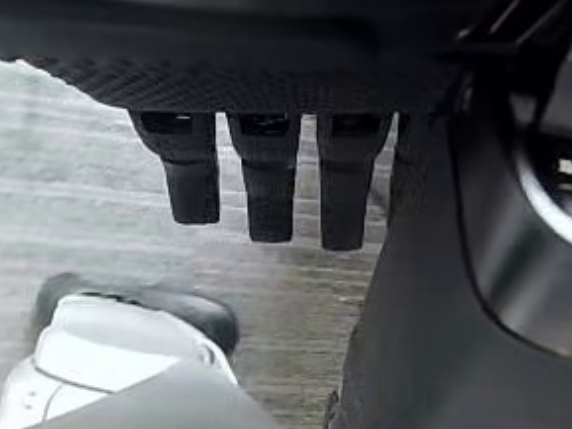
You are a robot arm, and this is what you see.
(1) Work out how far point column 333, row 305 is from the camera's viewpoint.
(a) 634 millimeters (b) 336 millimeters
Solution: a
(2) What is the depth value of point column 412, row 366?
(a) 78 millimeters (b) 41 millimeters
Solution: a
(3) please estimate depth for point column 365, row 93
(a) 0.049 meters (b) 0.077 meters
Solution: b
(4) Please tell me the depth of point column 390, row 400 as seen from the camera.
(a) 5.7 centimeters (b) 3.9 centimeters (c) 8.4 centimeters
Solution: c
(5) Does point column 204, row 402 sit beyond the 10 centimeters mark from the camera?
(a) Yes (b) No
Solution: a
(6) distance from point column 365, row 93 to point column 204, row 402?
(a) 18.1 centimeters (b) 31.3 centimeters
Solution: a
